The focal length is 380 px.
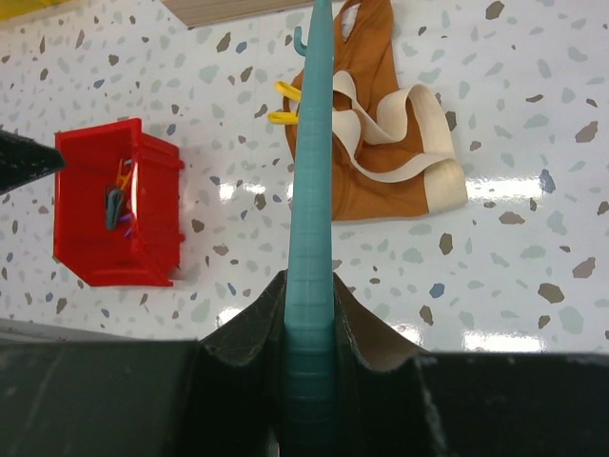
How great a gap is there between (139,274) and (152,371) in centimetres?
43.2

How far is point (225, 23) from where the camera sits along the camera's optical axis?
1.482ft

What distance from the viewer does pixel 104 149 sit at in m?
0.441

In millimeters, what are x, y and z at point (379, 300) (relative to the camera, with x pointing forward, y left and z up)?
(380, -68, -67)

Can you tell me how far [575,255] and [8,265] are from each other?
0.725 metres

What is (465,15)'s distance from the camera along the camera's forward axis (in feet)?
1.199

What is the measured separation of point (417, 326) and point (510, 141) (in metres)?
0.196

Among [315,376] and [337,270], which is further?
[337,270]

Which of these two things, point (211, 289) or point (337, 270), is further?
point (211, 289)

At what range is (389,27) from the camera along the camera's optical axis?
0.380m

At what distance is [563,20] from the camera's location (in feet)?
1.111

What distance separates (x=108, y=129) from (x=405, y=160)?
1.036 feet

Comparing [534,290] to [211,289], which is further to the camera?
[211,289]

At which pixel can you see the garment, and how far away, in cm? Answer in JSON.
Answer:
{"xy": [367, 182], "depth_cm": 35.8}

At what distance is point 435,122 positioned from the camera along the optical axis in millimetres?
348

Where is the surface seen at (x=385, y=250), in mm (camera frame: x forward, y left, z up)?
(380, -75, -17)

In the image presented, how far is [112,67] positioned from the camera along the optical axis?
505 mm

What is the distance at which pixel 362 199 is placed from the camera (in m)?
0.361
